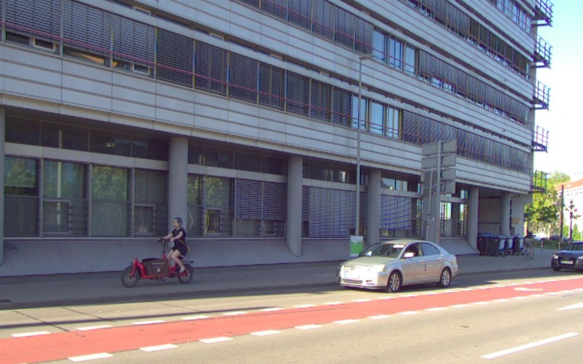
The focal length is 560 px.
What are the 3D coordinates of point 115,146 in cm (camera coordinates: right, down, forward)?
(-546, -107, 1712)

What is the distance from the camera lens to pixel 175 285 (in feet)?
46.9

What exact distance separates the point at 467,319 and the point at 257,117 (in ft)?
38.3

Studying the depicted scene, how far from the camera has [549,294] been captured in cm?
1507

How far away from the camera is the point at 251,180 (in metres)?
21.6

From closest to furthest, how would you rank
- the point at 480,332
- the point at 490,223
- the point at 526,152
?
the point at 480,332 → the point at 526,152 → the point at 490,223

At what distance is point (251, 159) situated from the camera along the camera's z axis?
71.5ft

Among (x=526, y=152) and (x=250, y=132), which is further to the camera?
(x=526, y=152)

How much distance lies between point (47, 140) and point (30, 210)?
2.00 meters

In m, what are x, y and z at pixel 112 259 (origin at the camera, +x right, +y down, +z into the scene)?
(-5.28, 2.18, 16.02)

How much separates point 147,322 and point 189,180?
10574 mm

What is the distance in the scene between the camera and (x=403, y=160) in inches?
1098

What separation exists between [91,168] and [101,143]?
92 cm

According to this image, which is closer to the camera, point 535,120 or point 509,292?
point 509,292

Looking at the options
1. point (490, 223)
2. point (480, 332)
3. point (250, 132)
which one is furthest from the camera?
point (490, 223)

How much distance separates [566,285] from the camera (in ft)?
59.0

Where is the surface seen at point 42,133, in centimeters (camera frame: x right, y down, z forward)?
(-698, -132, 1539)

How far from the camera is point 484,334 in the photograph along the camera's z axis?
8.83m

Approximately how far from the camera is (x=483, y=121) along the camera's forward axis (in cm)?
3556

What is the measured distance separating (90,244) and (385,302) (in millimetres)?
8634

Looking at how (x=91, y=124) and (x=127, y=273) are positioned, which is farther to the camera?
(x=91, y=124)

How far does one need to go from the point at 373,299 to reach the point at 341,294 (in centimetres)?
129

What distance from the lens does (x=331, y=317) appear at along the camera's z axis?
1031 cm
